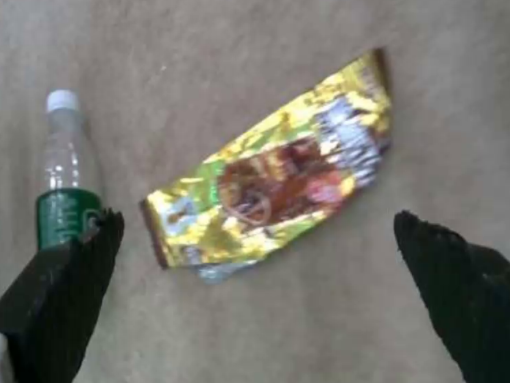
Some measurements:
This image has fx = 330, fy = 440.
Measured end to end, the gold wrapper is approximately 0.199 m.
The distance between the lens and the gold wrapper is 0.245 m.
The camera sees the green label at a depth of 0.294 m.
